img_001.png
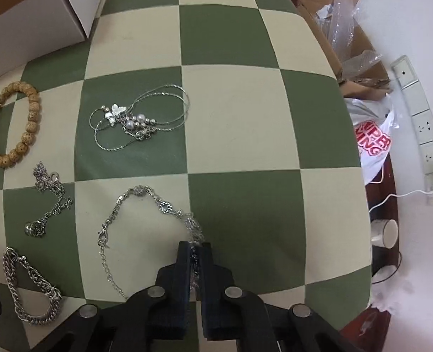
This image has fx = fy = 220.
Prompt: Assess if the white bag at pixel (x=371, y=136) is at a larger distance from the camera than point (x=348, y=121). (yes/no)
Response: Yes.

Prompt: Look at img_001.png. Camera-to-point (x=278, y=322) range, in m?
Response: 0.064 m.

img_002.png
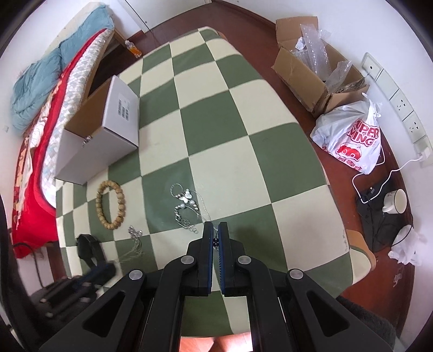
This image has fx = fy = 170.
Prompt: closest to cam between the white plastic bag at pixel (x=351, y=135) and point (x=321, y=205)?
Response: Point (x=321, y=205).

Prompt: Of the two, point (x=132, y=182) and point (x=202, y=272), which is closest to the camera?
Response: Point (x=202, y=272).

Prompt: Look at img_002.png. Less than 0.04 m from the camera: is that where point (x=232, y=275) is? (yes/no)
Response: No.

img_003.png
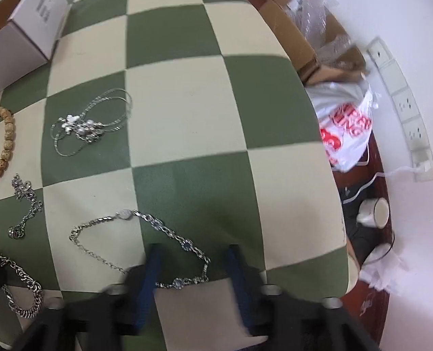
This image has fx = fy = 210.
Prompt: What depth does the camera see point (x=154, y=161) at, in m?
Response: 0.124 m.

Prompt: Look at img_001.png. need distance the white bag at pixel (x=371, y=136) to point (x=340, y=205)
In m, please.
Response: 0.415 m.

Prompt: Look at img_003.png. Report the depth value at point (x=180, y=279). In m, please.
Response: 0.115 m.

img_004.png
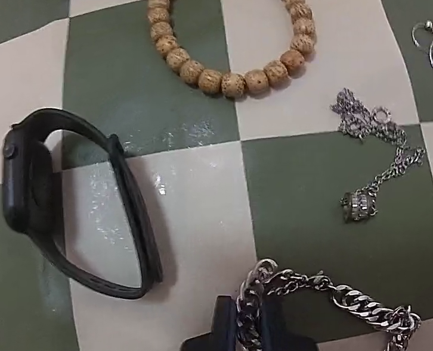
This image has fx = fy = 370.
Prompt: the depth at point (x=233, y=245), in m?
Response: 0.128 m.

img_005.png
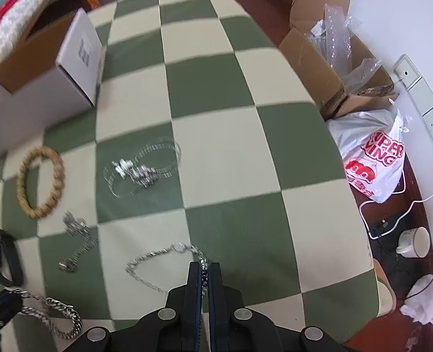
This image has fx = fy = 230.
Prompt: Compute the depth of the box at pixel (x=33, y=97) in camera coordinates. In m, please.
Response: 0.153 m.

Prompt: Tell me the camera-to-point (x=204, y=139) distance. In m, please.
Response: 0.182 m.

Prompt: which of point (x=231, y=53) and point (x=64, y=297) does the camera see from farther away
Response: Point (x=231, y=53).

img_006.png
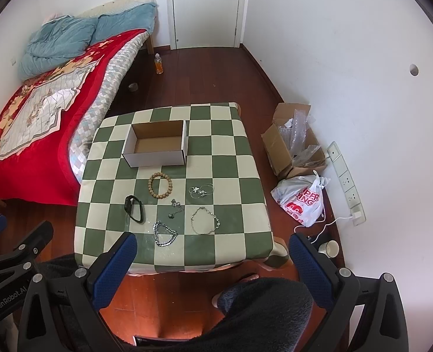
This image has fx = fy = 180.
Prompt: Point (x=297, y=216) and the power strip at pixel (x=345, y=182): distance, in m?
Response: 0.308 m.

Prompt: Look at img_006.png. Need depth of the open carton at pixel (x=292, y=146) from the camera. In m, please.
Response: 0.989 m.

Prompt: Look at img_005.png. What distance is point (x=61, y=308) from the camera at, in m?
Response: 0.137 m.

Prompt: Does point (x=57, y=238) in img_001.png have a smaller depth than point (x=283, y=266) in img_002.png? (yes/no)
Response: Yes.

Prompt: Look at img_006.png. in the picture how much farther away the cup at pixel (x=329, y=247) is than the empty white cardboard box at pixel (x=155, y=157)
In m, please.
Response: 0.234 m.

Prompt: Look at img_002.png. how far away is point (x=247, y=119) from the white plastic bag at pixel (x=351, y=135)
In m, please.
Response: 0.426 m.

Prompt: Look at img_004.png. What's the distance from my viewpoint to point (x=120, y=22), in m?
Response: 0.153 m.

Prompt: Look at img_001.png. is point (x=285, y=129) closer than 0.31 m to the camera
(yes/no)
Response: Yes.

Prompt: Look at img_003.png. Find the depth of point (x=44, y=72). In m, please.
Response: 0.125 m.

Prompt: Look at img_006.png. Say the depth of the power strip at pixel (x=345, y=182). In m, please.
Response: 0.722 m.

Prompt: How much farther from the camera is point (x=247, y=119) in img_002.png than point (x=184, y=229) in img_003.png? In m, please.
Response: 0.061 m.

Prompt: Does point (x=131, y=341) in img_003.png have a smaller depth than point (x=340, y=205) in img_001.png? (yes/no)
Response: Yes.

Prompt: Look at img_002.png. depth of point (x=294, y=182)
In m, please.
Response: 0.154 m.

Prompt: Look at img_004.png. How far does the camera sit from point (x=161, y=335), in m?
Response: 0.123 m.

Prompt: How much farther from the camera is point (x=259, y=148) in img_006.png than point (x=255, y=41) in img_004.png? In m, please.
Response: 0.976 m.

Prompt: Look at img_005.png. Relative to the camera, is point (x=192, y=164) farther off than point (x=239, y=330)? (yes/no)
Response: Yes.

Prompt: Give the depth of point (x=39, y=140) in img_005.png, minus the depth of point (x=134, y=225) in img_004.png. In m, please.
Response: 0.075 m.

